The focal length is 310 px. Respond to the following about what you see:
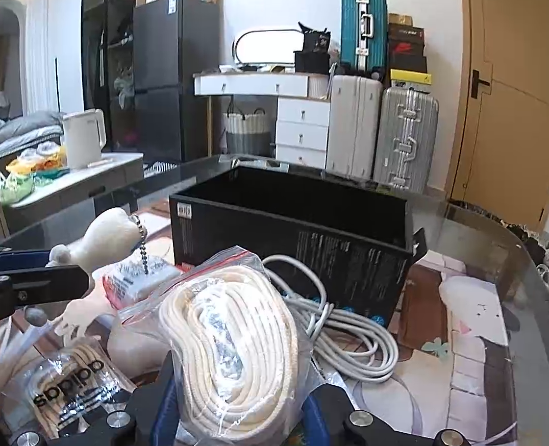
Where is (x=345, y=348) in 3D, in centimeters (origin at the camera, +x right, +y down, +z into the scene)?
(5.0, 8.2, 19.6)

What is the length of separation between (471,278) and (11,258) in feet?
1.37

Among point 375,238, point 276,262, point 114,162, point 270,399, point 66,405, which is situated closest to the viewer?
point 270,399

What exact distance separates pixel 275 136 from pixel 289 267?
214.2cm

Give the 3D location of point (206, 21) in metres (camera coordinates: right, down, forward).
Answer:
(-0.479, -1.678, 2.127)

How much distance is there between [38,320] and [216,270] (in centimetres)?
10.7

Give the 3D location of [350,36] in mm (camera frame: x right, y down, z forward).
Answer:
(491, -1171, 1652)

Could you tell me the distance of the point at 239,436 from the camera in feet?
0.25

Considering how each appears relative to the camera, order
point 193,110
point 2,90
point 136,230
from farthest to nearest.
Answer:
point 2,90 > point 193,110 > point 136,230

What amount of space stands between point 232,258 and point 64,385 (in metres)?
0.11

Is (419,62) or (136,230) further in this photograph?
(419,62)

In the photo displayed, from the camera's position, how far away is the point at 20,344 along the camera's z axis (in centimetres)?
15.8

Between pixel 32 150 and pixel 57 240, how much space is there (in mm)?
1120

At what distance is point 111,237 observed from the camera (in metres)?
0.17

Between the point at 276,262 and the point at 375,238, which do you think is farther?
the point at 375,238

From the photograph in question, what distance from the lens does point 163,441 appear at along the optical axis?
6.4cm

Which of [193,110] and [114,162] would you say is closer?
[114,162]

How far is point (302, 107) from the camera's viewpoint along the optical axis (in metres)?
1.93

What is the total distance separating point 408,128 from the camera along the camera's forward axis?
1.68 m

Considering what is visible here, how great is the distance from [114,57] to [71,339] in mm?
3039

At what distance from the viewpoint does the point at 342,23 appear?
163.3 centimetres

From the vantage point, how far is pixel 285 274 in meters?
0.21

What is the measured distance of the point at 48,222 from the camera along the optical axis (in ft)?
1.14
